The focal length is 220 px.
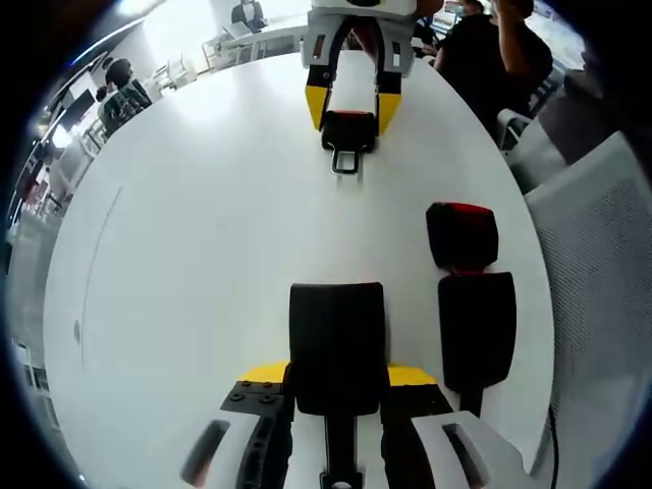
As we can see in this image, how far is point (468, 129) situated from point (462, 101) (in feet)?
0.351

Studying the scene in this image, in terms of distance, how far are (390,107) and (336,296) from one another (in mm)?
172

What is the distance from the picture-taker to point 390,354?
5.08 inches

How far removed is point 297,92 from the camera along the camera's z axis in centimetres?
24.3

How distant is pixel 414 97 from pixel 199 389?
16.71 inches

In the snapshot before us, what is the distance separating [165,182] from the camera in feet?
0.625

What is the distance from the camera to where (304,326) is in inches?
4.10

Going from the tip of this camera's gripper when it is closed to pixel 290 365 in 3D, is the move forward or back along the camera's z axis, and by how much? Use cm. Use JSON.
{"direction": "back", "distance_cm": 1.8}

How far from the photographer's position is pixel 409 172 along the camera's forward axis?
18.0 centimetres

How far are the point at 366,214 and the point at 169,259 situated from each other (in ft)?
0.592

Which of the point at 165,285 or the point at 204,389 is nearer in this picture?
the point at 204,389

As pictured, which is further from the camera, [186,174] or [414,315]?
[186,174]

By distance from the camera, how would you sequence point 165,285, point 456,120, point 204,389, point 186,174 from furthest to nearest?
1. point 456,120
2. point 186,174
3. point 165,285
4. point 204,389

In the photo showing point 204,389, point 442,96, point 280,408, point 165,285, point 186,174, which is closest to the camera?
point 280,408

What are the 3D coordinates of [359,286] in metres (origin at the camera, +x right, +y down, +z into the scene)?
(0.012, 0.014, 0.109)

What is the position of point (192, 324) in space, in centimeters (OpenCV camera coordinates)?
(-11.3, 5.1, 13.6)

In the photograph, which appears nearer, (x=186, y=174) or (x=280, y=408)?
(x=280, y=408)

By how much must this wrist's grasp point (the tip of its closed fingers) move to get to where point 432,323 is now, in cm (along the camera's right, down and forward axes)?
(6.4, -1.4, 1.9)

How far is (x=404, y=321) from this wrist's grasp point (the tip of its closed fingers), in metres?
0.051

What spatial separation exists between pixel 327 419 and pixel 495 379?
4.31 inches

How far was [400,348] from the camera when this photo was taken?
0.427 feet

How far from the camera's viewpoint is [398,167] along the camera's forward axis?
0.182 m

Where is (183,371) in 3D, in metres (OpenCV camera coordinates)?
(-0.121, 0.089, 0.123)

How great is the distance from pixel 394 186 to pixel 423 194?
0.026 meters

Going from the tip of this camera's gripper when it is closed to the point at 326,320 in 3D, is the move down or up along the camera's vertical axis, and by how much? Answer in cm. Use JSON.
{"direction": "up", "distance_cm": 2.8}

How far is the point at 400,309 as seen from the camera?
13.9cm

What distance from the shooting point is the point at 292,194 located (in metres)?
0.173
